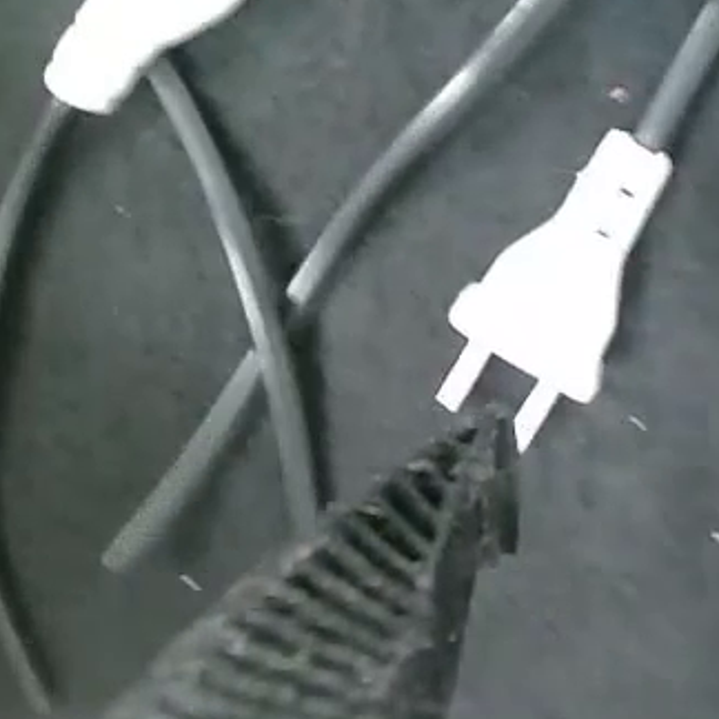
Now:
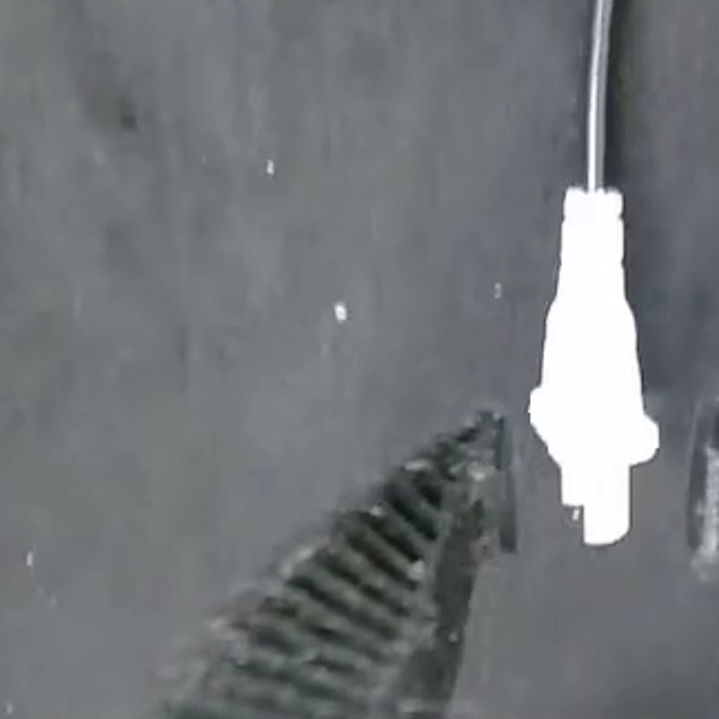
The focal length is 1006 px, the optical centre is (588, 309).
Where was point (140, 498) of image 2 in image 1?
out of view
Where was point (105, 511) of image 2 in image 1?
out of view
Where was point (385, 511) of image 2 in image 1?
on the gripper
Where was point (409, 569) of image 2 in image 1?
on the gripper
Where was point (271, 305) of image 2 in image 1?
[654, 534]
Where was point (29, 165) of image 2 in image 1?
hidden
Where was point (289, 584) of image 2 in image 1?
on the gripper
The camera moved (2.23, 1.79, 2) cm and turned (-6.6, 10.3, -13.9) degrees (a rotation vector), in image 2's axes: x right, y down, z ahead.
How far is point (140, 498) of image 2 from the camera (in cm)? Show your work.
Same point in image 1: out of view, so can't triangulate
Depth ≈ 17.6 cm
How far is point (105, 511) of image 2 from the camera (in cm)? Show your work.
Same point in image 1: out of view, so can't triangulate
Depth ≈ 17.8 cm
